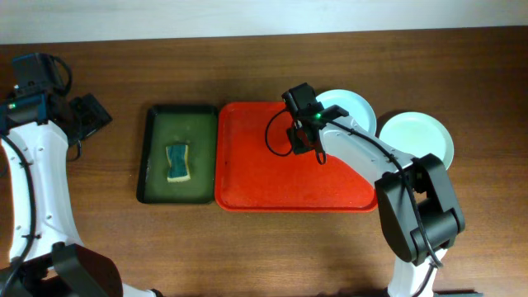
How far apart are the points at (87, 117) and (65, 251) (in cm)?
34.3
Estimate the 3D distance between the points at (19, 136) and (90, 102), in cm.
24.9
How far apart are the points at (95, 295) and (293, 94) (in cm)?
48.3
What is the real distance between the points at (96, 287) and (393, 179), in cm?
38.3
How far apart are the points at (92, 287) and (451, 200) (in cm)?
45.7
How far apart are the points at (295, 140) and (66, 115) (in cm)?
47.5
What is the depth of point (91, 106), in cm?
70.8
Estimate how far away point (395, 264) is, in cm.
61.4
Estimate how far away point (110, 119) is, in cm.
71.5
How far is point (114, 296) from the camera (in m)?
0.462
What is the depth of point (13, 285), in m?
0.395
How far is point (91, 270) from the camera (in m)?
0.427
